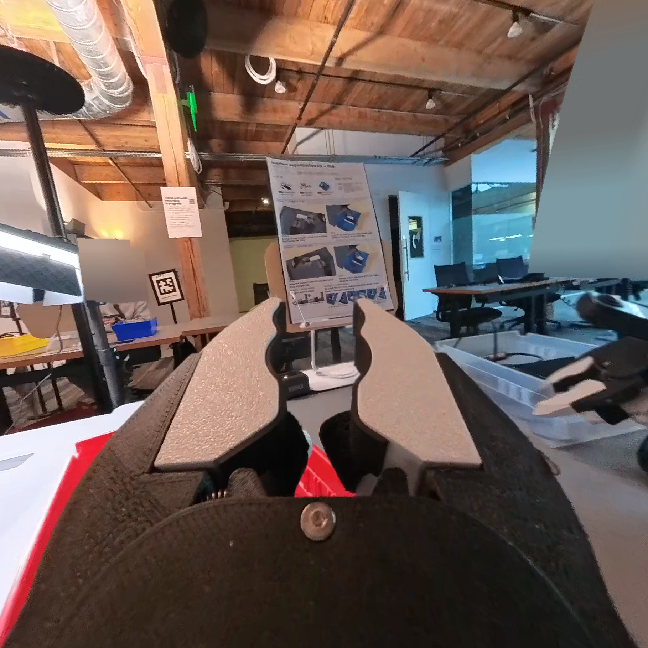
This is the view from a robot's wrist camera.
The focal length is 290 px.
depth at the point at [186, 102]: 306 centimeters.
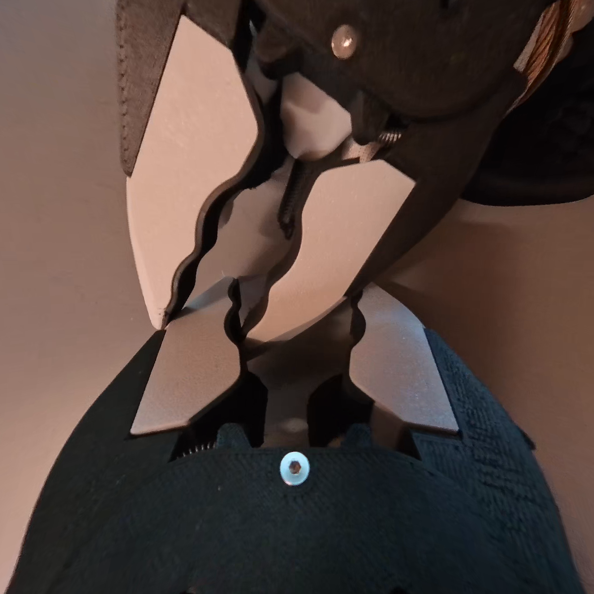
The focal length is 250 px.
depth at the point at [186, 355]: 8 centimeters.
